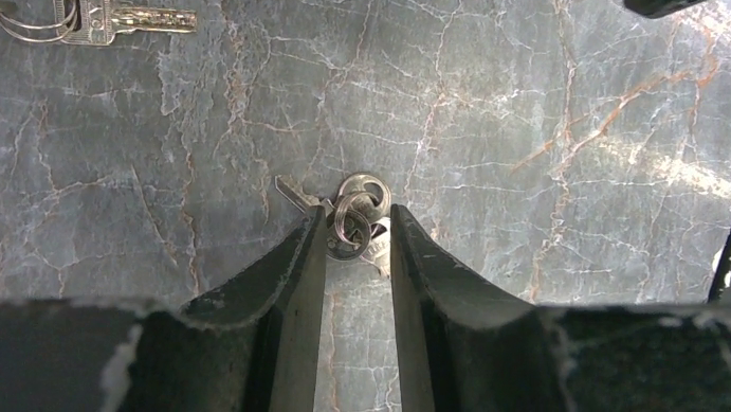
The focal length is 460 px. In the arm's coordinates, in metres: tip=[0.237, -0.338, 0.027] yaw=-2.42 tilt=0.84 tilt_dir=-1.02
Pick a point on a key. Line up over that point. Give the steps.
Key: pixel (113, 17)
Where the gripper would land: (349, 208)
Offset right in the picture ≈ -0.074 m
Offset up in the picture ≈ 0.064 m
Picture right, in the arm's axes = (cos(yaw), sin(yaw)) = (cos(-2.42), sin(-2.42)) = (-0.751, -0.661)
Picture up, in the arm's axes = (-sin(yaw), cos(yaw)) = (0.661, -0.751)
Move = offset right × picture right + offset up × picture up = -0.074 × (-0.751, -0.661) + 0.064 × (0.661, -0.751) = (0.098, 0.001) m
New position = tip + move = (0.237, -0.338) + (0.098, 0.001) = (0.335, -0.337) m
Length of the move = √(0.098² + 0.001²) = 0.098 m
Lined up before the move (within 0.02 m)? 0.098 ≥ 0.02, so no
